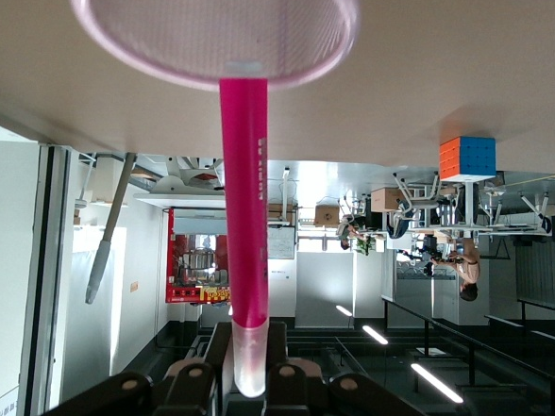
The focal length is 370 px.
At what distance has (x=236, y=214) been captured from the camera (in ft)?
0.374

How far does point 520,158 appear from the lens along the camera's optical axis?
2.332 feet

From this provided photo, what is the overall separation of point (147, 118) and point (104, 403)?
0.478m

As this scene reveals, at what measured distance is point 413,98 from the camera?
0.428m

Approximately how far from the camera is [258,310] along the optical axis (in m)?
0.130

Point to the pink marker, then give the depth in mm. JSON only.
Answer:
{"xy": [246, 211], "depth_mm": 114}

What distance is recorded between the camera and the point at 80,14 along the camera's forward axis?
0.108 metres

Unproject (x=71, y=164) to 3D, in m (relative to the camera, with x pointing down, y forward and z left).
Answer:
(-0.084, 0.694, 0.397)

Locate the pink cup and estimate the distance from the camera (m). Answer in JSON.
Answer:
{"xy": [211, 26], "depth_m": 0.122}

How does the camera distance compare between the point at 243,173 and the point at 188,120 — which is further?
the point at 188,120

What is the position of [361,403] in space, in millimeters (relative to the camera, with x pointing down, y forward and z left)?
(54, 100, -23)

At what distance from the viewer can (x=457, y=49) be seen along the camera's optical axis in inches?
12.21

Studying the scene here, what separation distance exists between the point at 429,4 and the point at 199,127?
1.279ft

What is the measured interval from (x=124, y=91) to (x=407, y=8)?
0.320m

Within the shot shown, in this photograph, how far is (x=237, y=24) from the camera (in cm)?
12.3

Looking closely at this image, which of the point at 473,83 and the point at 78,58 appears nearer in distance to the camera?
the point at 78,58

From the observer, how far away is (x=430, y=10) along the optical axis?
259mm

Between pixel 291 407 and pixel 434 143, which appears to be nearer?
pixel 291 407
